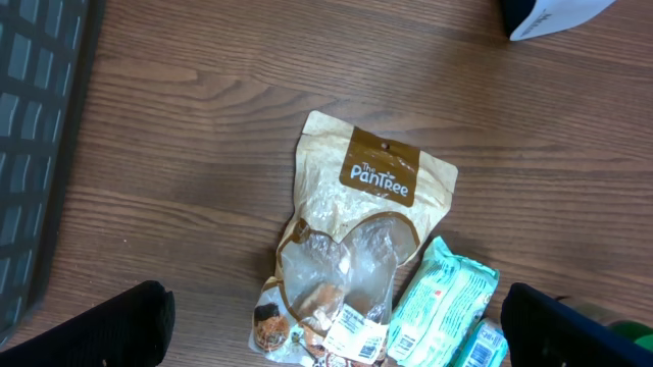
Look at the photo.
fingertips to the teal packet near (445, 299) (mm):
244
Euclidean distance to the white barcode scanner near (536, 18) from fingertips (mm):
325
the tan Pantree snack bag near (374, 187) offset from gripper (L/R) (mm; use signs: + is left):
-41
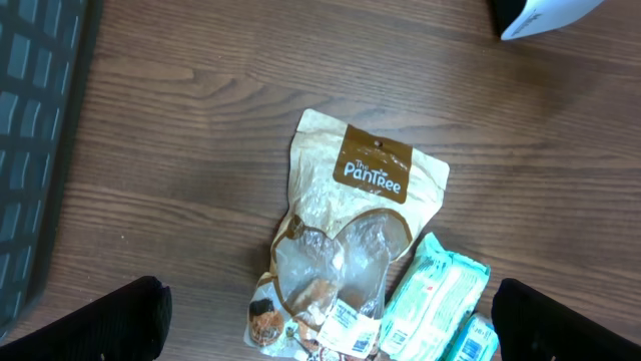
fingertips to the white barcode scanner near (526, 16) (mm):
323
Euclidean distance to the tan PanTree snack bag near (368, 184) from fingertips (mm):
197
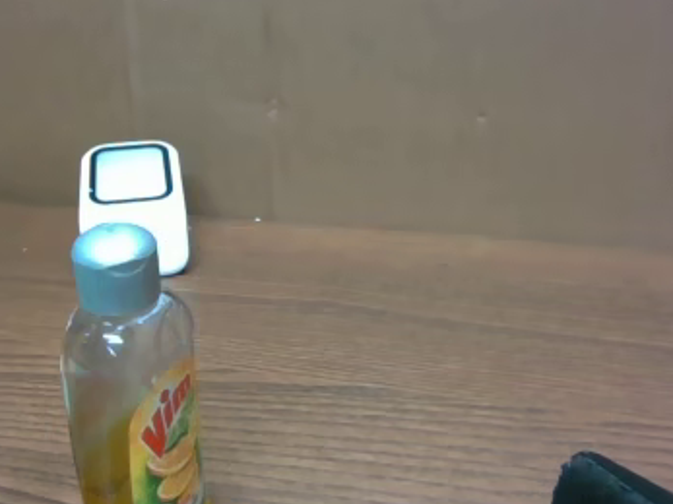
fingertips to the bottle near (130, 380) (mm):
149
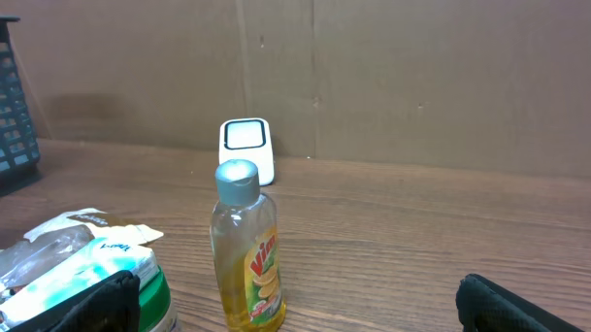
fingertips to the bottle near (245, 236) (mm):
149
